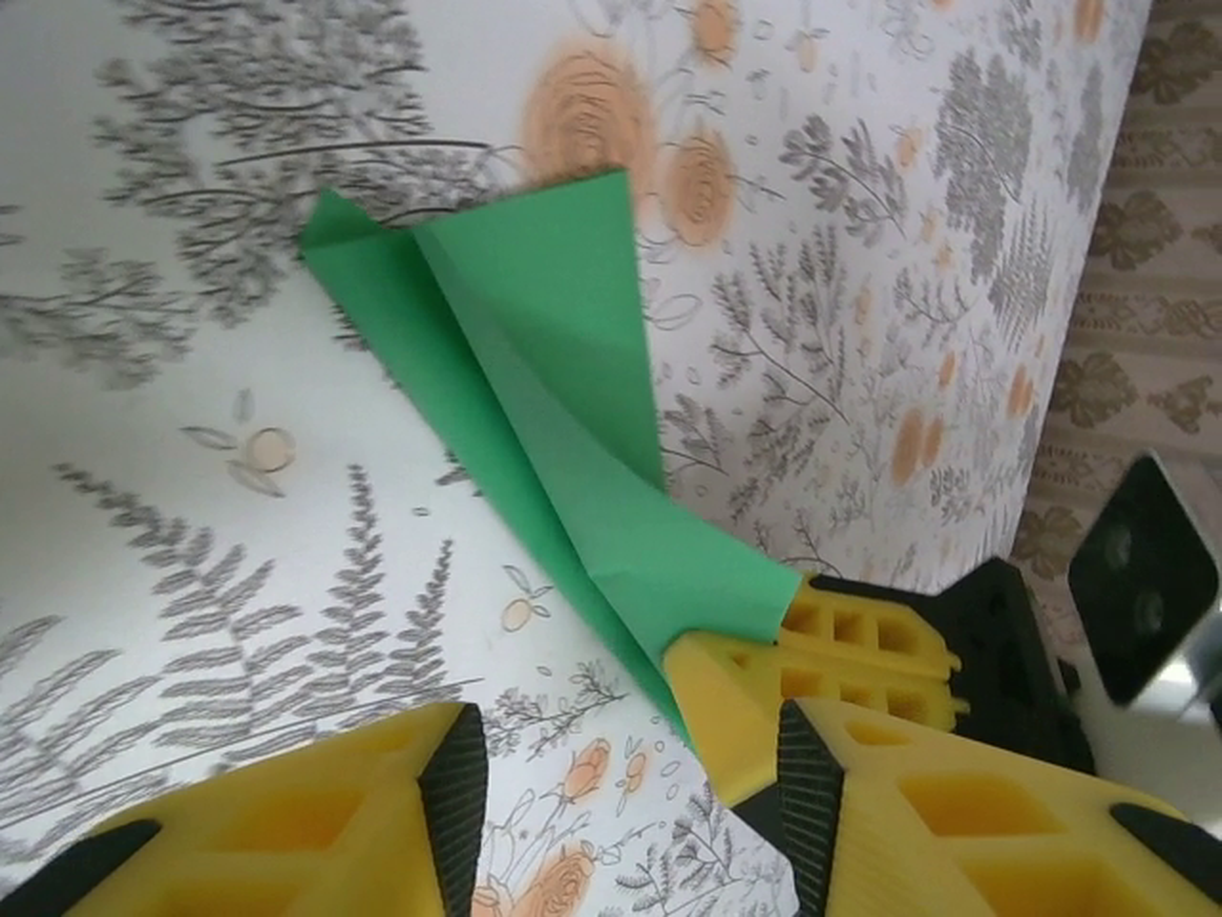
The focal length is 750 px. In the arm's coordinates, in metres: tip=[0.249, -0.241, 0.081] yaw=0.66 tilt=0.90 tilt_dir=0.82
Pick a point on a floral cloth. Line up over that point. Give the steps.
Floral cloth: pixel (252, 564)
Where the gripper would land: (336, 578)
Offset right in the picture ~ -0.014 m
Offset up in the picture ~ 0.008 m
Picture right, in the arm's axes = (cos(yaw), sin(yaw)) = (cos(0.66), sin(0.66)) = (0.790, 0.613)
Picture up, in the arm's axes = (-sin(yaw), cos(yaw)) = (-0.613, 0.790)
Move = offset right * picture right + offset up * picture up = -0.014 * (0.790, 0.613) + 0.008 * (-0.613, 0.790) = (-0.016, -0.002) m
Target = tip + move = (0.249, -0.241) + (-0.016, -0.002) = (0.233, -0.243) m
Length of the move = sqrt((-0.016)**2 + (-0.002)**2) = 0.016 m
Lined up before moving (within 0.02 m)? 0.016 < 0.02, so yes
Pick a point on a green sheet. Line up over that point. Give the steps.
Green sheet: pixel (499, 310)
Where the gripper would land: (336, 578)
Offset right in the picture ~ 0.041 m
Offset up in the picture ~ 0.043 m
Picture right, in the arm's axes = (cos(yaw), sin(yaw)) = (cos(0.66), sin(0.66)) = (0.790, 0.613)
Picture up, in the arm's axes = (-sin(yaw), cos(yaw)) = (-0.613, 0.790)
Move = offset right * picture right + offset up * picture up = 0.041 * (0.790, 0.613) + 0.043 * (-0.613, 0.790) = (0.006, 0.059) m
Target = tip + move = (0.249, -0.241) + (0.006, 0.059) = (0.255, -0.182) m
Length of the move = sqrt(0.006**2 + 0.059**2) = 0.059 m
Lined up before moving (within 0.02 m)? 0.059 >= 0.02, so no
